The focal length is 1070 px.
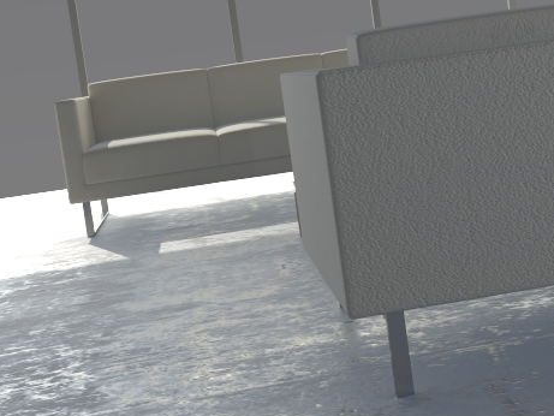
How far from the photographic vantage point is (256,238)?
3.94m

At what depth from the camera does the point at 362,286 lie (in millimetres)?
1871

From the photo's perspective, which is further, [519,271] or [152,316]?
[152,316]

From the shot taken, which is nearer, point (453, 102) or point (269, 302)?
point (453, 102)

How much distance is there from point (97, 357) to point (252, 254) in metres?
1.15

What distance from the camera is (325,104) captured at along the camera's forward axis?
6.00ft

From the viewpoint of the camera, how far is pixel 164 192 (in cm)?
604

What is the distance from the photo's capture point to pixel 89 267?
384 centimetres

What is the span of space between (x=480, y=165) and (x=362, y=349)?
1.89ft

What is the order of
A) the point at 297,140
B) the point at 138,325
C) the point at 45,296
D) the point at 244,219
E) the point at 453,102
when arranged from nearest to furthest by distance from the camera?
1. the point at 453,102
2. the point at 297,140
3. the point at 138,325
4. the point at 45,296
5. the point at 244,219

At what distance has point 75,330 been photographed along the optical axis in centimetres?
287

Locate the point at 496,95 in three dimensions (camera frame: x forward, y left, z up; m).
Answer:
(1.85, -0.39, 0.20)

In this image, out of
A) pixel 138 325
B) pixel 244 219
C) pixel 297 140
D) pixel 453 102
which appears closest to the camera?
pixel 453 102

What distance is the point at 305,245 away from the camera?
8.42ft

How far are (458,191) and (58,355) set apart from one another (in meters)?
1.19

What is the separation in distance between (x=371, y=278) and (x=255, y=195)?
3.45 meters

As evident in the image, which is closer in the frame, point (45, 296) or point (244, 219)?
point (45, 296)

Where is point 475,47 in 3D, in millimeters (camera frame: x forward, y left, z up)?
(1901, -360, 291)

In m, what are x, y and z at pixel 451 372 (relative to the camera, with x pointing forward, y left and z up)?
(2.01, -0.33, -0.31)

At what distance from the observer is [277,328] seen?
2550 mm

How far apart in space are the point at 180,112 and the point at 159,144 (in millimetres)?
620

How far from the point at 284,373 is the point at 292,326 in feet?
1.24

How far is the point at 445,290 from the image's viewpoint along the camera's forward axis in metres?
1.88
